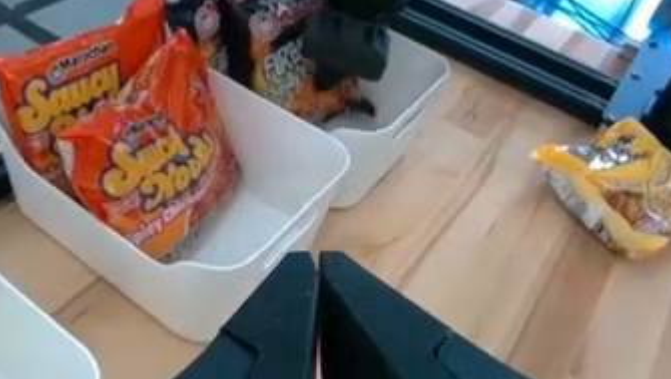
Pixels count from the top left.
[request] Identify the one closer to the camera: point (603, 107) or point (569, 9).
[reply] Point (603, 107).
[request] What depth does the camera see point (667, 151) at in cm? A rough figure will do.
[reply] 58cm.
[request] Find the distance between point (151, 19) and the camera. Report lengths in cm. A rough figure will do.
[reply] 42cm.
